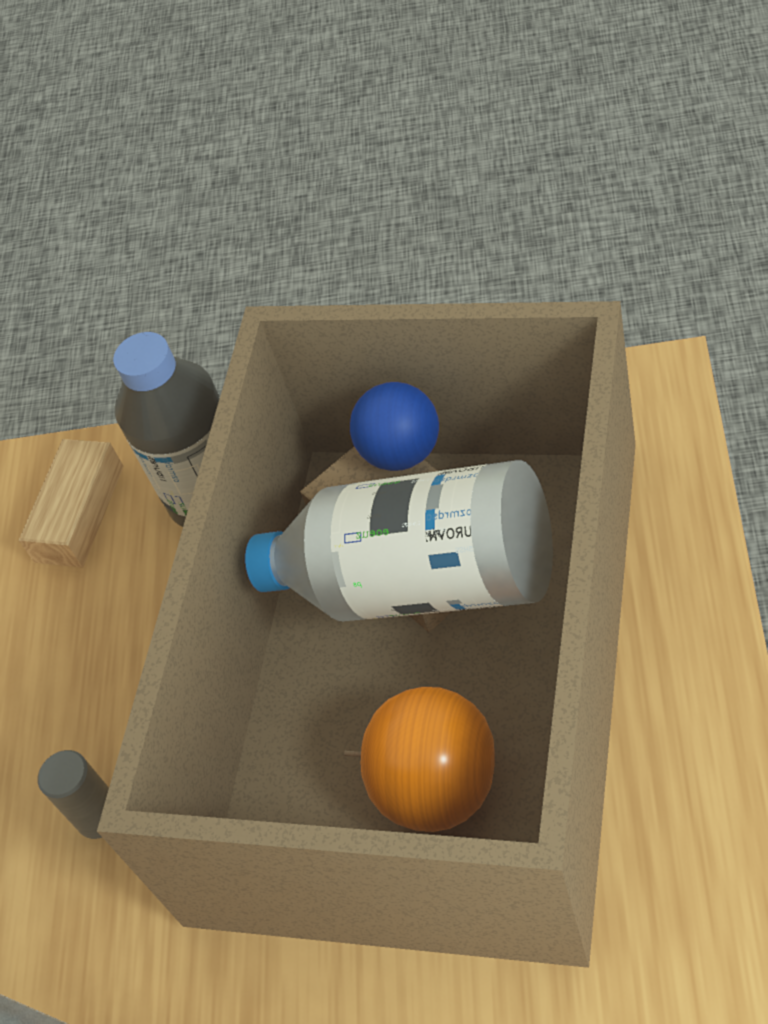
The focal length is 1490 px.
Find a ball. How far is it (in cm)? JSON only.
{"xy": [394, 426], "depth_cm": 76.7}
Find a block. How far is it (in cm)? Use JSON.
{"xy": [71, 503], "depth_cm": 87.0}
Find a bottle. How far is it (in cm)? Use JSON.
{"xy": [165, 416], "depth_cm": 79.6}
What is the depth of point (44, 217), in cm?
218.4
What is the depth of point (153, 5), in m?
2.433
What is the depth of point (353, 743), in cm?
76.9
